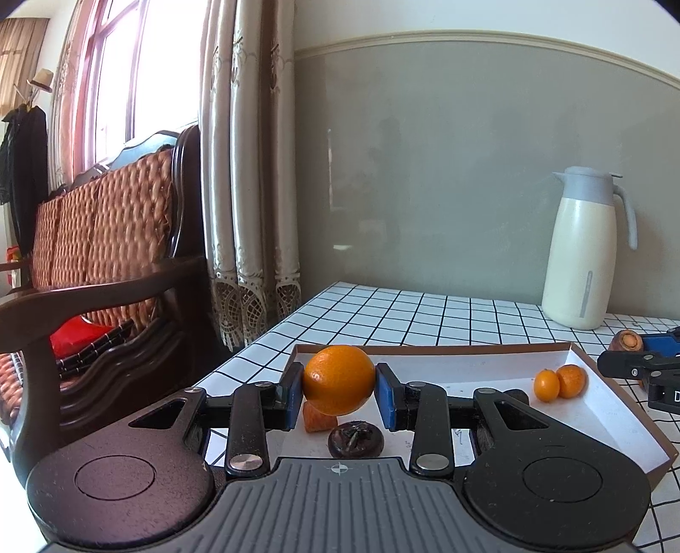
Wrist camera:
1. Depth comparison between the round orange fruit at (338,379) and the cream thermos jug: which is farther? Answer in JSON.
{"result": "cream thermos jug"}
2. For the dark wrinkled fruit at (357,438) and the shallow white brown-rimmed tray, whose distance to the camera is larger? Answer in JSON.
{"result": "shallow white brown-rimmed tray"}
3. I'm wondering whether the round orange fruit at (338,379) is less wide than 20mm. Answer in JSON.
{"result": false}
4. Checking: how far is the tangerine at (572,377) from my camera right now in millimetres? Answer in JSON.
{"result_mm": 271}
